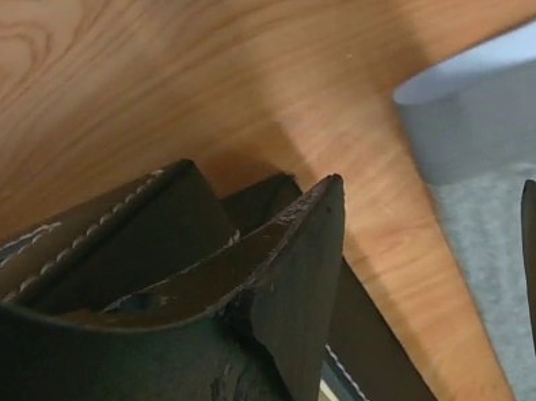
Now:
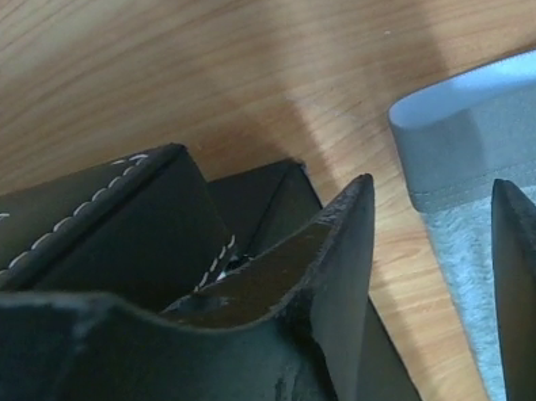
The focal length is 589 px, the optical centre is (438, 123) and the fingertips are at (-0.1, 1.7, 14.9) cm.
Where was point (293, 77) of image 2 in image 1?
[277, 102]
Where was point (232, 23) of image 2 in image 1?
[221, 64]
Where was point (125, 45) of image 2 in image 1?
[136, 92]
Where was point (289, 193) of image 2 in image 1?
[283, 198]
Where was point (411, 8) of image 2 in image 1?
[366, 33]
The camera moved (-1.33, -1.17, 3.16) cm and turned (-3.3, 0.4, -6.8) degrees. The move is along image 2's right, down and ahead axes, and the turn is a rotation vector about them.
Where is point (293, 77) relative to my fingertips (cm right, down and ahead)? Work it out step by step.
Match in image 1: (277, 102)
Lens distortion: small
Corrected for the turn = (277, 102) rotated by (3.3, -0.4, 6.8) degrees = (277, 49)
Parallax in y = 49 - 77 = -28 px
Pixels from centre = 49 - 123 = -74 px
Depth = (focal length · move down - pixels from centre · move ahead) / parallax = (589 · (-1.17) - (-74) · 3.16) / (-28) = (-689.13 - (-233.84)) / (-28) = -455.29 / (-28) = 16.3 cm
Right of the camera = (x - centre x) · depth / focal length = (293 - 438) · 16.3 / 589 = -4.0 cm
Down from the camera = (y - centre y) · depth / focal length = (77 - 123) · 16.3 / 589 = -1.3 cm
Offset = (right, down, depth) - fingertips = (-4.0, -1.3, 16.3) - (-0.1, 1.7, 14.9) = (-3.9, -3.0, 1.4) cm
Between the fingers? no
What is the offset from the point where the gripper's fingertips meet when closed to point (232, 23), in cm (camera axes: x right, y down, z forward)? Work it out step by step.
Match in image 1: (221, 64)
Lens distortion: small
Corrected for the turn = (221, 64) rotated by (3.3, -0.4, 6.8) degrees = (225, 3)
Parallax in y = 3 - 23 = -20 px
Pixels from centre = 3 - 123 = -120 px
Depth = (focal length · move down - pixels from centre · move ahead) / parallax = (589 · (-1.17) - (-120) · 3.16) / (-20) = (-689.13 - (-379.2)) / (-20) = -309.93 / (-20) = 15.5 cm
Right of the camera = (x - centre x) · depth / focal length = (232 - 438) · 15.5 / 589 = -5.4 cm
Down from the camera = (y - centre y) · depth / focal length = (23 - 123) · 15.5 / 589 = -2.6 cm
Offset = (right, down, depth) - fingertips = (-5.4, -2.6, 15.5) - (-0.1, 1.7, 14.9) = (-5.3, -4.3, 0.6) cm
Between the fingers? no
